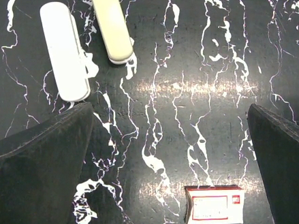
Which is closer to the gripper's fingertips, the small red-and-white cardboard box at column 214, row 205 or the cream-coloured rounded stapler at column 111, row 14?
cream-coloured rounded stapler

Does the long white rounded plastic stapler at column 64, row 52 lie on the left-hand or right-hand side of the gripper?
left

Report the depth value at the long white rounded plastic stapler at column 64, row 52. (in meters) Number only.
0.274

